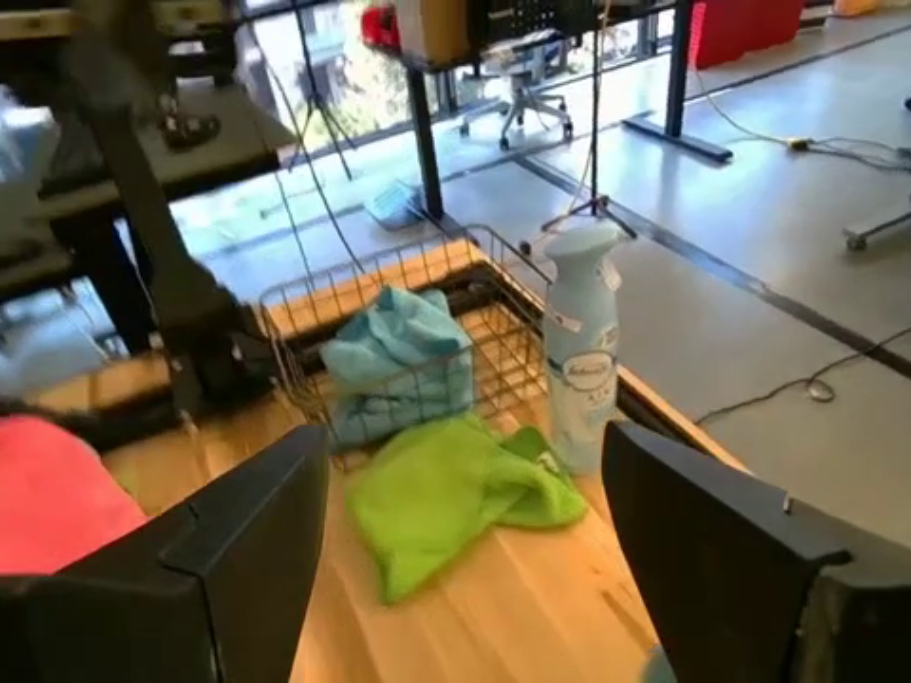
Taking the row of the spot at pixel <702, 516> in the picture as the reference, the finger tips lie above it.
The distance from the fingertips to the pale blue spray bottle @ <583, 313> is 37.9 cm.
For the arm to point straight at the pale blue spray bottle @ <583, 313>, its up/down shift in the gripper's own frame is 8.9 cm down.
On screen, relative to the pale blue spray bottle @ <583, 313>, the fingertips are lower.
